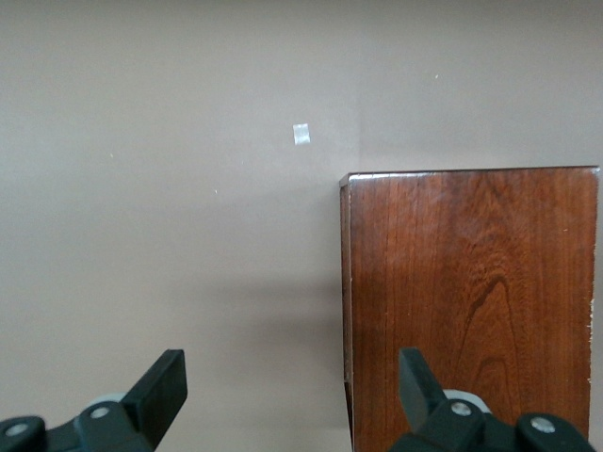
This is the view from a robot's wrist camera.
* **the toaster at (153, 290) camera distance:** toaster not visible
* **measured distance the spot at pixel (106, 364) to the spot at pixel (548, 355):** 0.657 m
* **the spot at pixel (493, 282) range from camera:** 0.383 m
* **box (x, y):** (470, 301)
